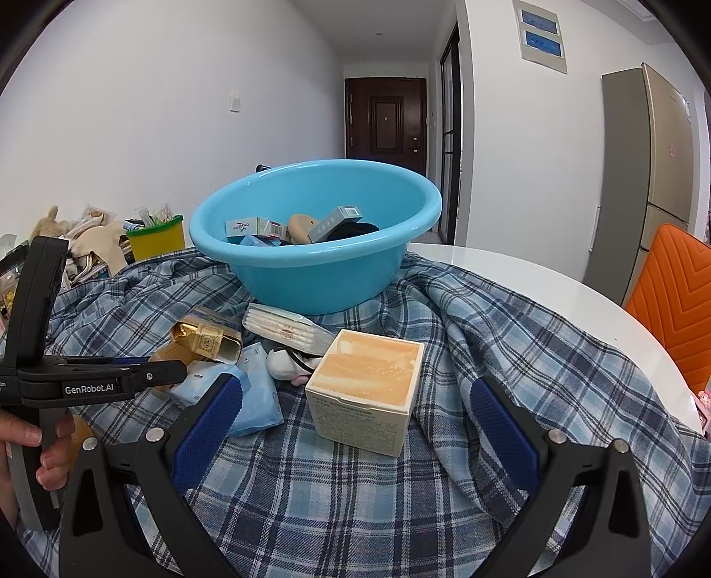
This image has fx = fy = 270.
Measured point to point, the cream box @ (367, 391) and the point at (461, 276) are 23.3 centimetres apart.
The point at (525, 279) and the point at (306, 216) sit about 38.0 centimetres from each other.
Out of the cream box @ (367, 391) and the point at (525, 279), closest to the camera is the cream box @ (367, 391).
Between the point at (306, 216) and the point at (461, 276), the one that lies farther from the camera is the point at (306, 216).
